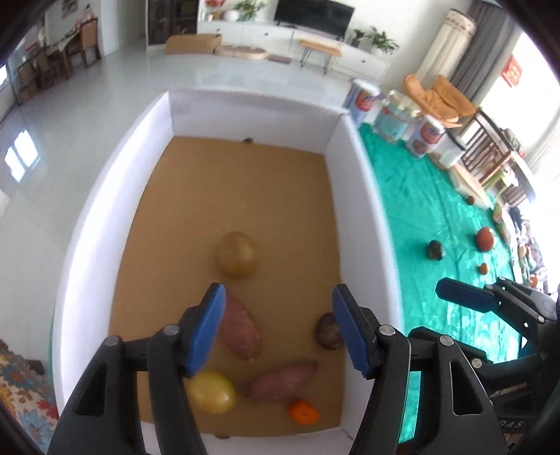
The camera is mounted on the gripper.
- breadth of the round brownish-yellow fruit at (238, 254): 0.05 metres
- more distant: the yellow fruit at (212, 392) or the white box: the white box
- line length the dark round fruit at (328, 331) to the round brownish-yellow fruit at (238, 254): 0.13 metres
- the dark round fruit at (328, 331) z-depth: 0.21 metres
